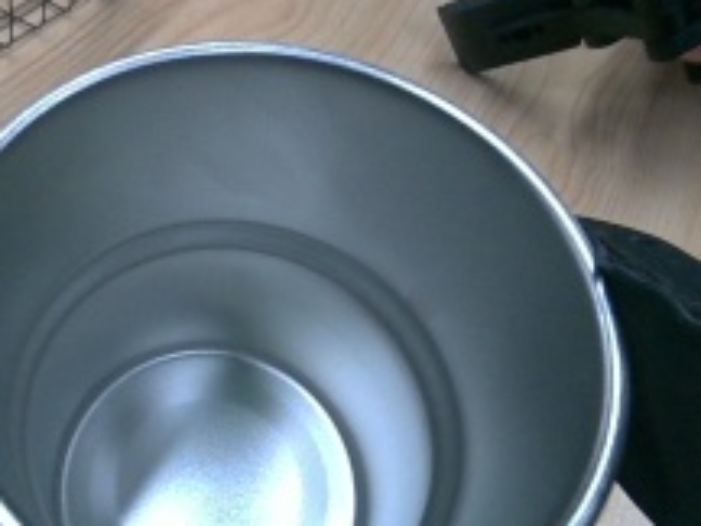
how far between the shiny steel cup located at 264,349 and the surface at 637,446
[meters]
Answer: 0.065 m
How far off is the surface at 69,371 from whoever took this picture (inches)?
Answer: 4.2 in
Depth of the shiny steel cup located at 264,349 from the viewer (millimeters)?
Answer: 131 mm
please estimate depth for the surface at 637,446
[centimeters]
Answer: 8.8 cm
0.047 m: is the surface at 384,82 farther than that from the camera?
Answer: yes
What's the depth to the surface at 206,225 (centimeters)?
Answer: 11.0 cm
